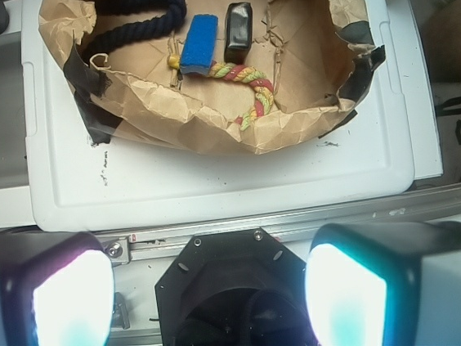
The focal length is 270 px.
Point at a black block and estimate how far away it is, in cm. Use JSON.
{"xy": [238, 32], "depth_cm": 25.1}
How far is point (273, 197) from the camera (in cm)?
27.8
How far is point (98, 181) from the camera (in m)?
0.282
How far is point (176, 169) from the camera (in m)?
0.281
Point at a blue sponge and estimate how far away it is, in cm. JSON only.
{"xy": [198, 41], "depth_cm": 25.7}
